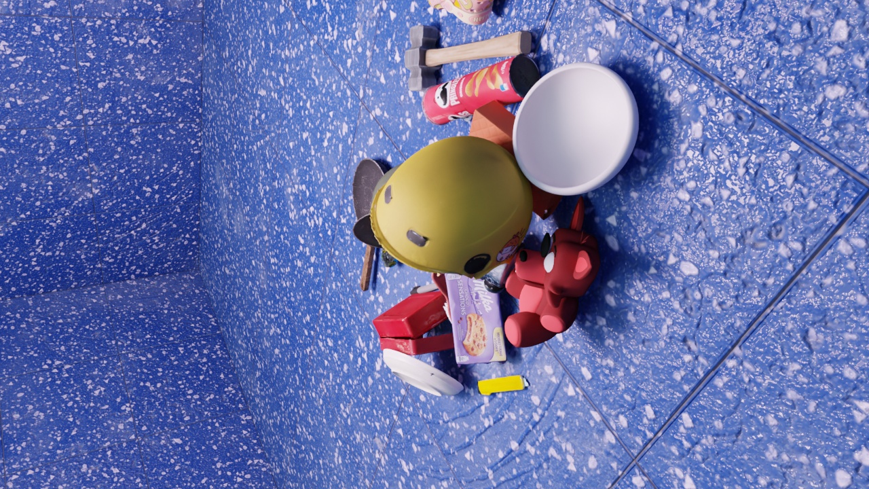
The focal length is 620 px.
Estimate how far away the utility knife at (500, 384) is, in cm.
116.0
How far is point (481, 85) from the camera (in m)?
0.996
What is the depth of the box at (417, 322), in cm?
129.6
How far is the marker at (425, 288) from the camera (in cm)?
135.2
